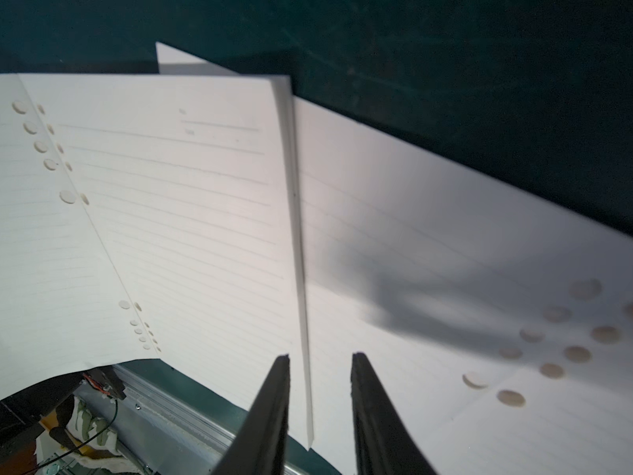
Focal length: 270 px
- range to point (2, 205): 16 cm.
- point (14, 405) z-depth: 34 cm.
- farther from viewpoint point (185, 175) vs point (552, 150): Point (185, 175).
